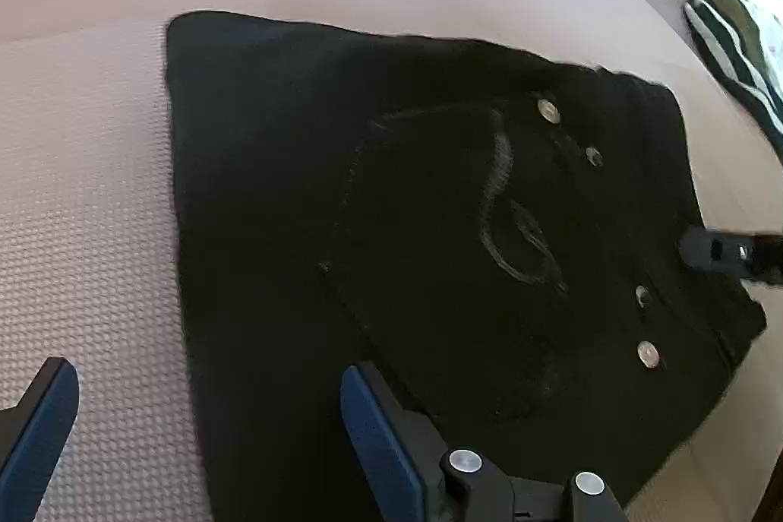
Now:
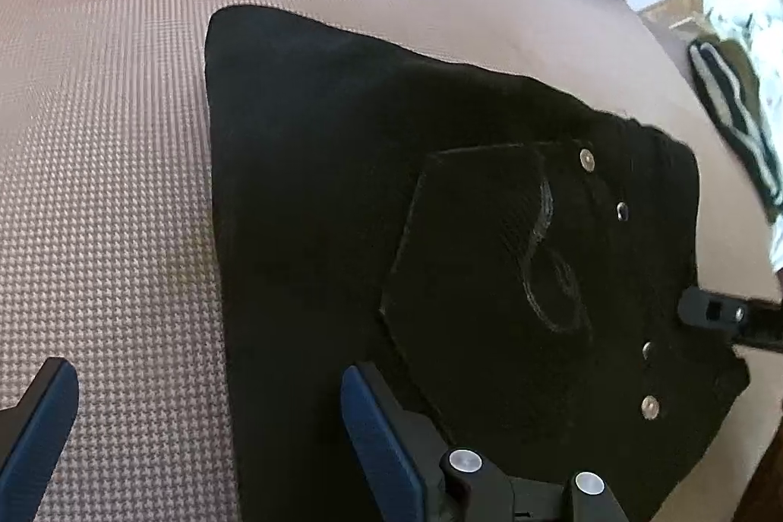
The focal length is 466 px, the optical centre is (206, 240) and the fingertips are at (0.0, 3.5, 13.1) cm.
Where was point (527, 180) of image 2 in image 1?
[481, 137]
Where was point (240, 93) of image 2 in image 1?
[185, 93]
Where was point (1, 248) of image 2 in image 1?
out of view
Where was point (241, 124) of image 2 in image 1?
[191, 122]
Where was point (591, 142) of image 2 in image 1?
[553, 94]
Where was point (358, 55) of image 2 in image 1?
[291, 42]
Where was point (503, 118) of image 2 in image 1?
[453, 82]
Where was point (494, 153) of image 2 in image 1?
[440, 115]
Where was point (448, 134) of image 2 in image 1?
[394, 103]
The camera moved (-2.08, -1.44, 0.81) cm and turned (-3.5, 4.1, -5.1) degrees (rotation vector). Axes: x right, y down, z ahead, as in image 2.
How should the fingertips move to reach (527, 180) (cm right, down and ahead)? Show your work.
Match in image 1: (481, 137)
Lens distortion: too large to triangulate
Estimated depth ≈ 13.9 cm
Right of the camera ≈ 11.6 cm
Down from the camera ≈ -2.2 cm
From the fingertips = (right, down, depth) − fingertips = (11.6, -2.2, 13.9) − (0.0, 3.5, 13.1) = (11.6, -5.7, 0.8) cm
Between the fingers? no
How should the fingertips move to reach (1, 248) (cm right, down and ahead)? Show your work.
Match in image 1: out of view, so can't triangulate
Estimated depth ≈ 15.1 cm
Right of the camera ≈ -7.1 cm
Down from the camera ≈ 0.3 cm
From the fingertips = (right, down, depth) − fingertips = (-7.1, 0.3, 15.1) − (0.0, 3.5, 13.1) = (-7.1, -3.2, 2.0) cm
Between the fingers? no
